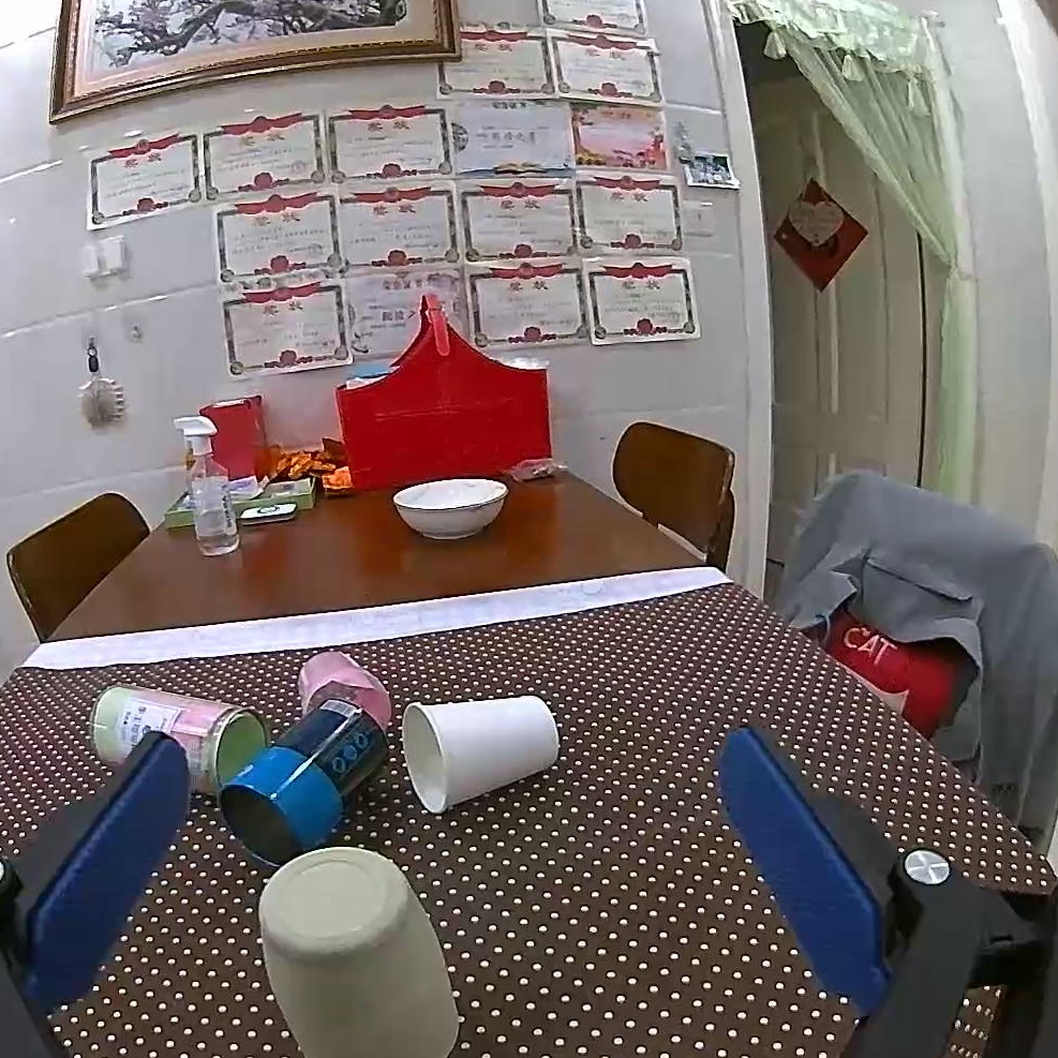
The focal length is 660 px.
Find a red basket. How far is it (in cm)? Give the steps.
Position in the image: (447, 414)
Opposite edges: (337, 401), (546, 375)
Apparent size = √((546 - 337)² + (401 - 375)²) = 211 px
Physical size ≈ 42.3 cm
Depth = focal length × physical size / apparent size = 660 × 42.3 / 211 = 132.3 cm
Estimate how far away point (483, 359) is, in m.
1.260
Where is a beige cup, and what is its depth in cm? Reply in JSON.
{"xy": [357, 970], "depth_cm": 19.9}
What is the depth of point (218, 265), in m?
1.317
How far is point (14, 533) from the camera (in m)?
1.411
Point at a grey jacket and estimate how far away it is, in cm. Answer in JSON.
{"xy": [918, 564], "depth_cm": 67.4}
